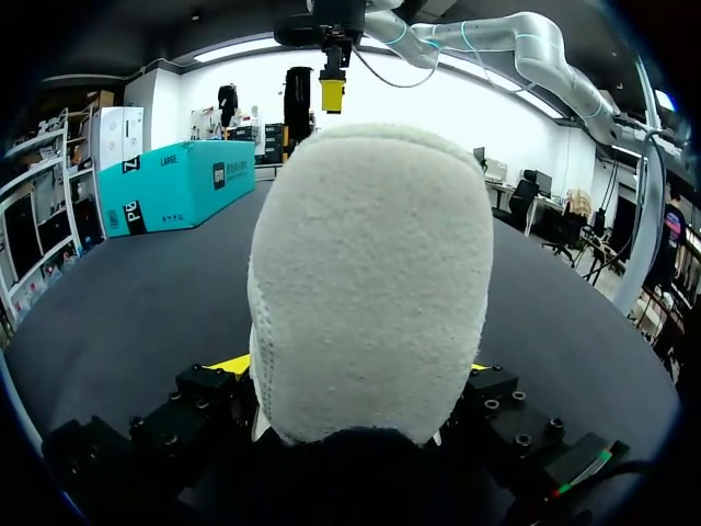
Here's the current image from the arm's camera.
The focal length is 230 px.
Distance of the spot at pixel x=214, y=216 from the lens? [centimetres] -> About 40.0 cm.
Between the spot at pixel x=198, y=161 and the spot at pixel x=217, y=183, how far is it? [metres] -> About 0.091 m.
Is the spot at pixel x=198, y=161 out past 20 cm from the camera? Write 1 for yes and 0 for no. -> 1
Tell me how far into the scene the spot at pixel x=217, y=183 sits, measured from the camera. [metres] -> About 0.407 m.
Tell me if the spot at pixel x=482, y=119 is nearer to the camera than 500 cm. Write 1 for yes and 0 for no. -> 1
